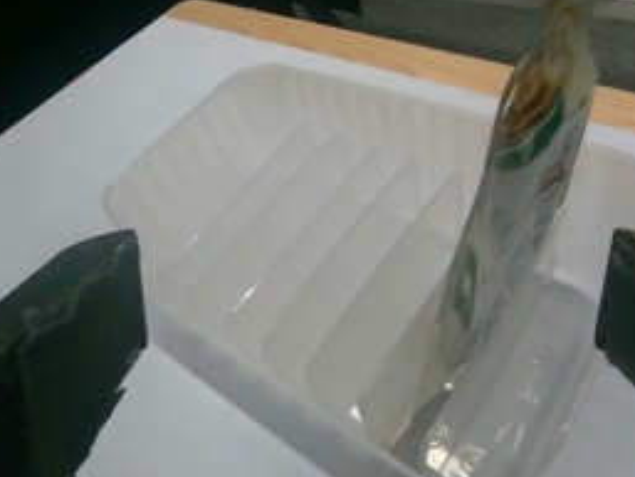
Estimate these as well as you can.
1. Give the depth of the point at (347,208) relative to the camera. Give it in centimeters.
Around 30.1 centimetres.
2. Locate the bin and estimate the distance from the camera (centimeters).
(174,156), 30.1 centimetres
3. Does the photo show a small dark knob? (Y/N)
N.
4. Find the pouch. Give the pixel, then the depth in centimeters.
(532,176), 17.9 centimetres
